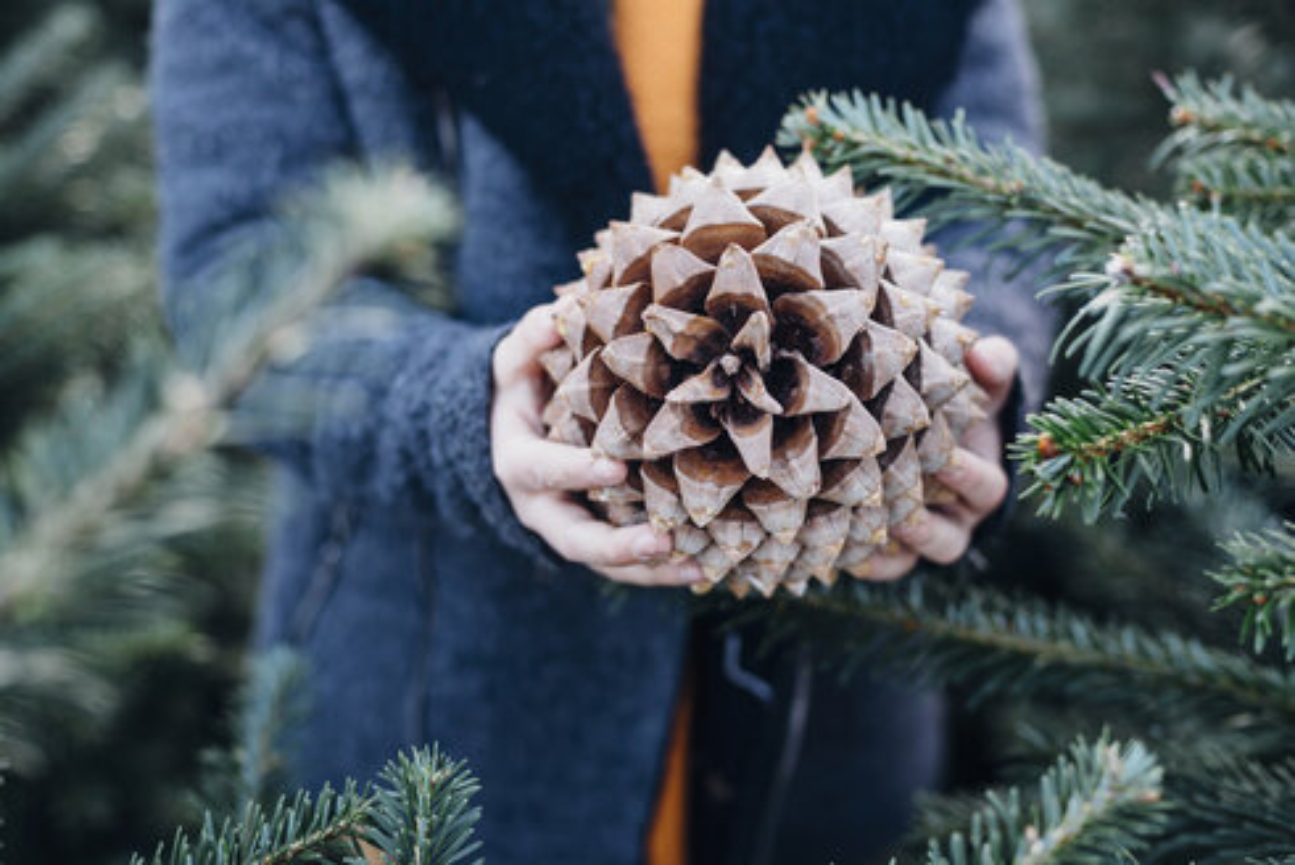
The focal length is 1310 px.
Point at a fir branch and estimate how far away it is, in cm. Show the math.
Pixel: (966, 175)
Endpoints: (787, 114), (1132, 233)
Apparent span = sqrt((1132 - 787)**2 + (233 - 114)**2) = 365 px
Actual span ~ 16.6 cm
Distance = focal length * actual span / apparent span = 1310 * 16.6 / 365 = 59.6 cm
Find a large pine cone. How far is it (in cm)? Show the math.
Pixel: (766, 367)
Endpoints: (639, 193), (882, 541)
Apparent span = sqrt((882 - 639)**2 + (541 - 193)**2) = 424 px
Actual span ~ 17.8 cm
Distance = focal length * actual span / apparent span = 1310 * 17.8 / 424 = 55.0 cm
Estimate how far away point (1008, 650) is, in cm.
68.0
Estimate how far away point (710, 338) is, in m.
0.554
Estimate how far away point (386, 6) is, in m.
0.764
